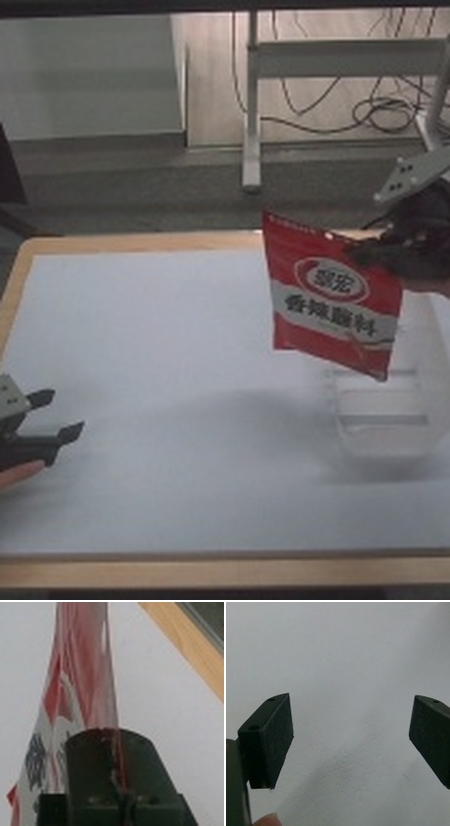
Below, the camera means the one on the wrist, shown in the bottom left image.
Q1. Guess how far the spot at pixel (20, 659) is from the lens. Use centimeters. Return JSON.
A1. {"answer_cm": 46.5}

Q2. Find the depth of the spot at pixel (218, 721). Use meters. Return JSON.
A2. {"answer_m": 0.493}

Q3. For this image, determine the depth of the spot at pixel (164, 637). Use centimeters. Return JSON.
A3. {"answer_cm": 53.0}

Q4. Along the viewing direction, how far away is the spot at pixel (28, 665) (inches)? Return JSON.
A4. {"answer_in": 18.3}

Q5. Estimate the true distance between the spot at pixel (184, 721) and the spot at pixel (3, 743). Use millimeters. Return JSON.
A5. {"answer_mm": 183}

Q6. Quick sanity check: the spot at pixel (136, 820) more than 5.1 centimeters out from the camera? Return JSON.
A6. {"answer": true}

